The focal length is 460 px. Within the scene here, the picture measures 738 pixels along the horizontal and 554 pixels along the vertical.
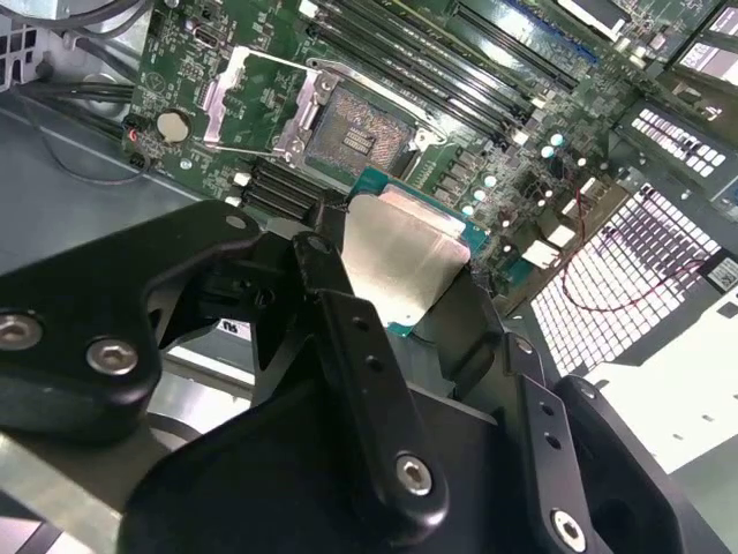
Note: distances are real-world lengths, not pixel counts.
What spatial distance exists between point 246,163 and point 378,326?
25.0cm

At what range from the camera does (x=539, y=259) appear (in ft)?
1.069

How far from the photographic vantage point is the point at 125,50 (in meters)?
0.293

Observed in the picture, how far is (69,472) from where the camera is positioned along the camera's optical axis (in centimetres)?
5.4

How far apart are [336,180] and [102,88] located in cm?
16.7

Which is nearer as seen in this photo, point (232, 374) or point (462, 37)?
point (232, 374)

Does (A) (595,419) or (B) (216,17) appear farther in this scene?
(B) (216,17)

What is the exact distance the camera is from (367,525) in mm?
59

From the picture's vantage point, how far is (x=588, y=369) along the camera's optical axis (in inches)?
9.93

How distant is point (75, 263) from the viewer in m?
0.070

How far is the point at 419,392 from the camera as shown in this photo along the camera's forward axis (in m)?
0.088

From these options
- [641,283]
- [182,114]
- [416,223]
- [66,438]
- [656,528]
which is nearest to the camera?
[66,438]

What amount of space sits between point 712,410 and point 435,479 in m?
0.581

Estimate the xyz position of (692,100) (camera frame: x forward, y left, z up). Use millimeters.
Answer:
(235, -170, 91)

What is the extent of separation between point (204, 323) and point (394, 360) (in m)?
0.044

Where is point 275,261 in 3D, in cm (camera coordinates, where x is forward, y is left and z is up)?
(10.7, 2.1, 0.3)

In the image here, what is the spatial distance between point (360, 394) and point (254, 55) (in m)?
0.269

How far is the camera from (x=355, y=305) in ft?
0.295

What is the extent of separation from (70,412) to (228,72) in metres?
0.226

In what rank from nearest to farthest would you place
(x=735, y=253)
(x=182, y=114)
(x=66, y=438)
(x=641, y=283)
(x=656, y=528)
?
(x=66, y=438)
(x=656, y=528)
(x=735, y=253)
(x=641, y=283)
(x=182, y=114)

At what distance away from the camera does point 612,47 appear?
21.3cm

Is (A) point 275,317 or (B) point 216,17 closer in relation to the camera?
(A) point 275,317

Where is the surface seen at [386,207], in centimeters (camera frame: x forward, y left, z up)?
(13.7, -0.6, 2.0)
